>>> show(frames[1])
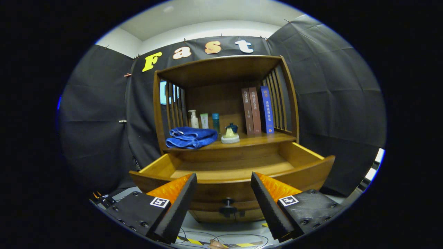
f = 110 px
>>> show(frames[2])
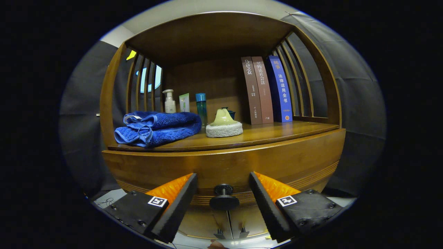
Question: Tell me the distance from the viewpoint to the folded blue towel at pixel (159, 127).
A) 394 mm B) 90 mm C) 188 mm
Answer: C)

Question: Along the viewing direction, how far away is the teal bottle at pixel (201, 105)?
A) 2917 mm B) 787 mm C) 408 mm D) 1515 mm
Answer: C)

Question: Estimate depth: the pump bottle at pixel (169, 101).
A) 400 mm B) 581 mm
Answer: A)

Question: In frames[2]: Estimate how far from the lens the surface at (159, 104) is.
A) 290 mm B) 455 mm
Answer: B)

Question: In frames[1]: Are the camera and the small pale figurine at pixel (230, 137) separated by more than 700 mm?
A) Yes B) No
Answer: B)

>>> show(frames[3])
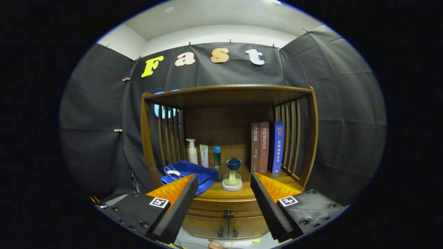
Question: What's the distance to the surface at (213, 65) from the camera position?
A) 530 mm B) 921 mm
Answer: B)

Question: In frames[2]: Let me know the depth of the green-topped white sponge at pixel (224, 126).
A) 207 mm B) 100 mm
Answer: A)

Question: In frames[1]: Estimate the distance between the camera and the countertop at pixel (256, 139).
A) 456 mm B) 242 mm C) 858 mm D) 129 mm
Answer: A)

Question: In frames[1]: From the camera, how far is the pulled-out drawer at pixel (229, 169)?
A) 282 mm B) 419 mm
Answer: B)

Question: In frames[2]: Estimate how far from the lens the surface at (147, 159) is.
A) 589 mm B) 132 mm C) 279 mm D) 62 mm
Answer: B)

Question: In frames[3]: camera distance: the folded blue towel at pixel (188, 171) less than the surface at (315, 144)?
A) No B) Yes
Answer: A)

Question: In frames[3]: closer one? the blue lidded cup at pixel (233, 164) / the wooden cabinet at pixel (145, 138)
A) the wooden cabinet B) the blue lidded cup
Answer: A)

